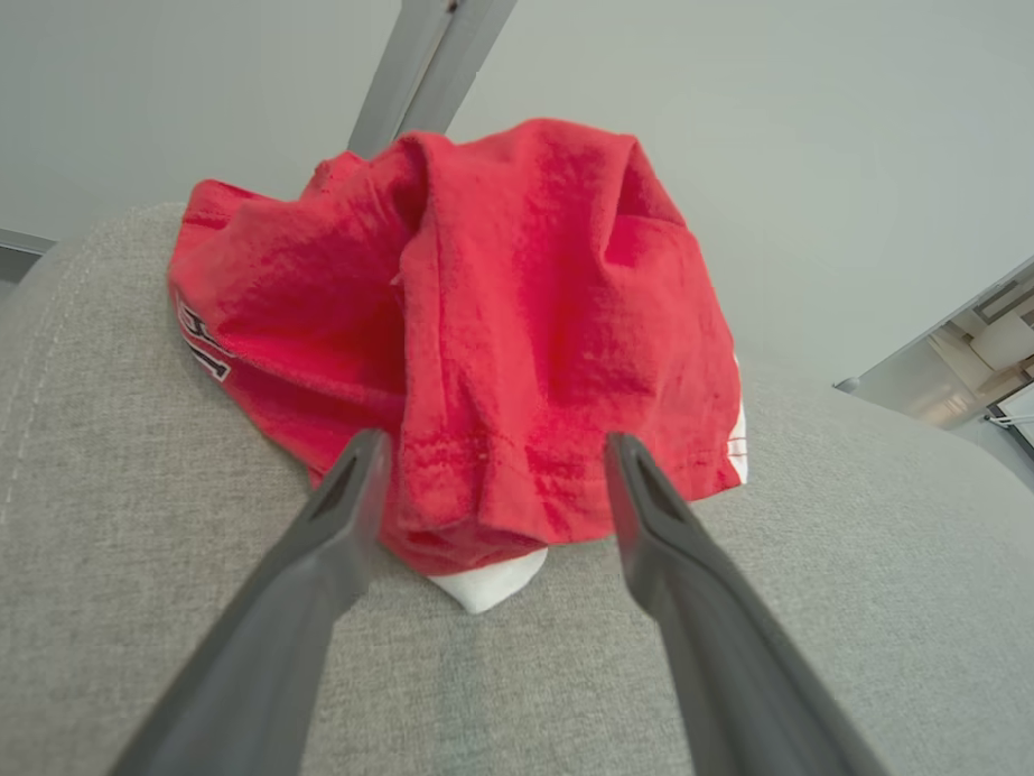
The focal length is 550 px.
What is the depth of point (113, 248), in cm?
21.7
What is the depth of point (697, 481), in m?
0.186
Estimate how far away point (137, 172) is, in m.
0.473
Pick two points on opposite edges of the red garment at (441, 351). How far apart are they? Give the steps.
Actual span ≈ 14.9 cm
Opposite edges: (235, 399), (712, 289)
Span in pixels = √((712 − 235)² + (399 − 289)²) = 490 px
